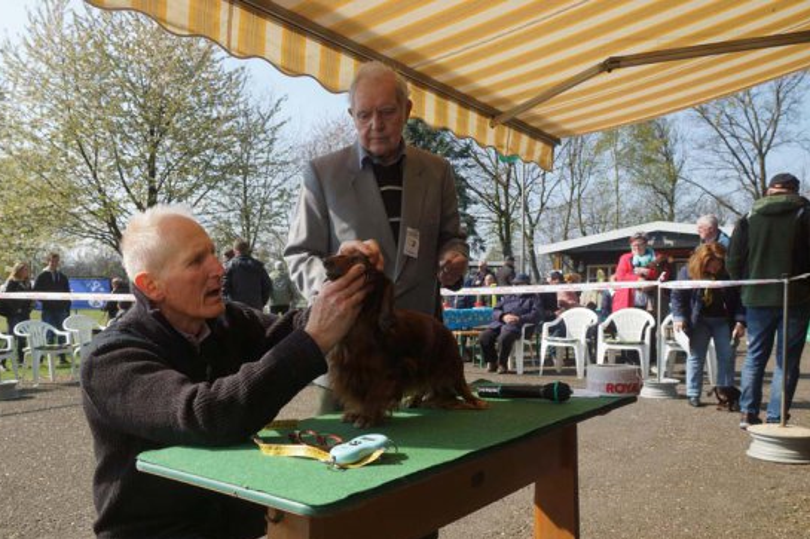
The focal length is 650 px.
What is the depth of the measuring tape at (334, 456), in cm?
157.7
